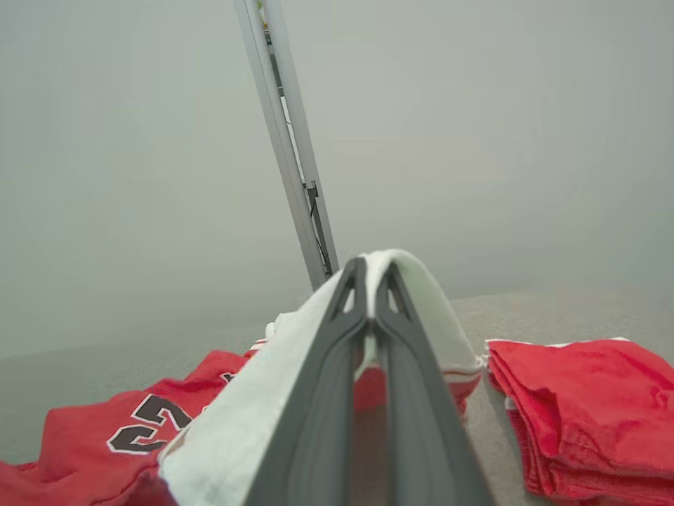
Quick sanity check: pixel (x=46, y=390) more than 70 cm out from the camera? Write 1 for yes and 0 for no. 0
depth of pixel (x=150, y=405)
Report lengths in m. 0.333 m
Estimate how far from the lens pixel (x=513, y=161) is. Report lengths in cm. 63.5 cm
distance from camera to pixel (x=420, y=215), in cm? 70.2 cm
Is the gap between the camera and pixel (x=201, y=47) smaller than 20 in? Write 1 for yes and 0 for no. 0
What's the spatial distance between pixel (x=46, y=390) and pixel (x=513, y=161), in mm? 828 mm
